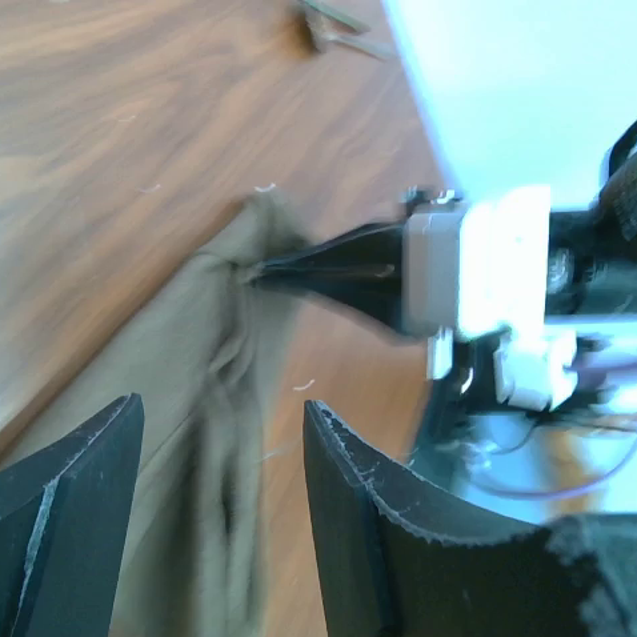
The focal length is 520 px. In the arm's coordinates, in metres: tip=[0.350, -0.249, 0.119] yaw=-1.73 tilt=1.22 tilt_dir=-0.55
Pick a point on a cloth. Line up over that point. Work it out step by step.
Cloth: at (201, 352)
Going straight down, the gripper lands at: (46, 416)
Error right in the picture ≈ 0.088 m
Error up in the picture ≈ 0.037 m
Picture right, in the arm's axes = (cos(yaw), sin(yaw)) = (cos(-1.73), sin(-1.73)) = (-0.159, -0.987)
Picture up, in the arm's axes = (-sin(yaw), cos(yaw)) = (0.987, -0.159)
Move = error right * picture right + error up * picture up = 0.088 * (-0.159, -0.987) + 0.037 * (0.987, -0.159) = (0.023, -0.093) m
Target = tip + move = (0.350, -0.249) + (0.023, -0.093) = (0.373, -0.342) m
Distance to move = sqrt(0.023^2 + (-0.093)^2) = 0.096 m
Lined up before the move (within 0.02 m)? 0.096 >= 0.02, so no
